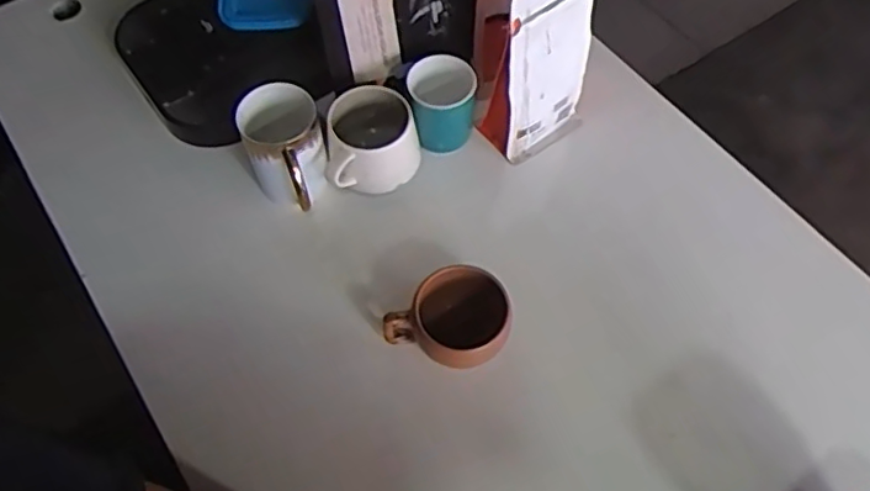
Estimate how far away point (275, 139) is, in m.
0.633
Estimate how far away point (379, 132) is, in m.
0.647
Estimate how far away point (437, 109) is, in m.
0.674
